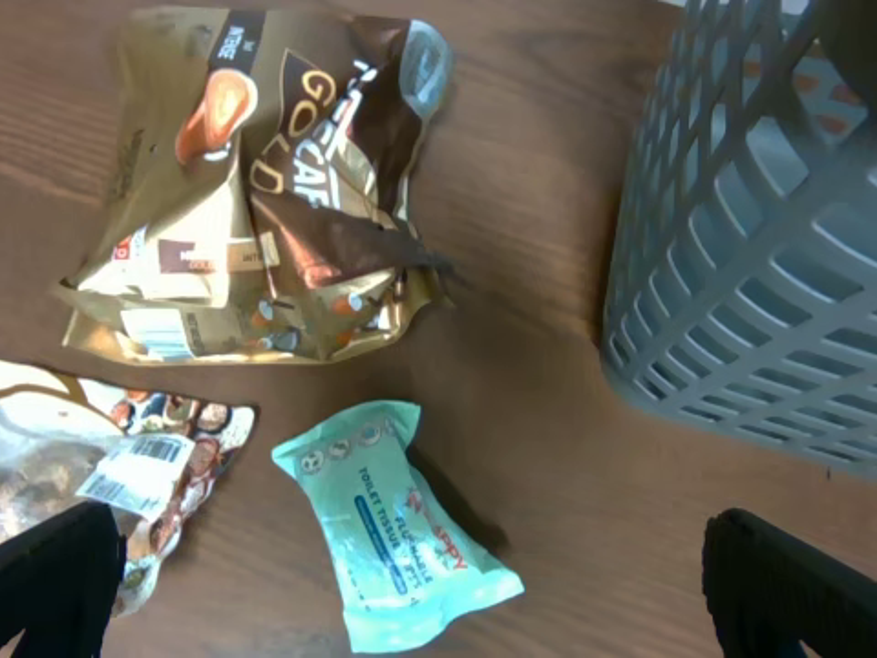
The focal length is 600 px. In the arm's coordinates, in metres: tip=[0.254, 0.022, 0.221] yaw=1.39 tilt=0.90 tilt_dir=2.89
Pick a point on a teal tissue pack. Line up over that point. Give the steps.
Teal tissue pack: pixel (393, 530)
Going straight down, the gripper lands at: (369, 584)
Error right in the picture ≈ 0.010 m
Error up in the picture ≈ 0.022 m
Picture right, in the arm's axes = (cos(yaw), sin(yaw)) = (cos(1.39), sin(1.39)) = (0.180, 0.984)
Picture up, in the arm's axes = (-sin(yaw), cos(yaw)) = (-0.984, 0.180)
Move = error right · picture right + error up · picture up = 0.010 · (0.180, 0.984) + 0.022 · (-0.984, 0.180) = (-0.020, 0.014) m
Goal = tip + move = (0.254, 0.022) + (-0.020, 0.014) = (0.234, 0.036) m
Length of the move = √((-0.020)² + 0.014²) = 0.024 m
Lined up already (within 0.02 m)? 0.024 ≥ 0.02, so no
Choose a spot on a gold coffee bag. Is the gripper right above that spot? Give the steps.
Gold coffee bag: pixel (264, 183)
Going straight down, the gripper lands at: (369, 584)
Error right in the picture ≈ -0.064 m
Error up in the picture ≈ 0.187 m
Picture right, in the arm's axes = (cos(yaw), sin(yaw)) = (cos(1.39), sin(1.39)) = (0.180, 0.984)
Picture up, in the arm's axes = (-sin(yaw), cos(yaw)) = (-0.984, 0.180)
Move = error right · picture right + error up · picture up = -0.064 · (0.180, 0.984) + 0.187 · (-0.984, 0.180) = (-0.196, -0.029) m
Goal = tip + move = (0.254, 0.022) + (-0.196, -0.029) = (0.058, -0.007) m
Length of the move = √((-0.196)² + (-0.029)²) = 0.198 m
Lined up (within 0.02 m)? 0.198 ≥ 0.02, so no
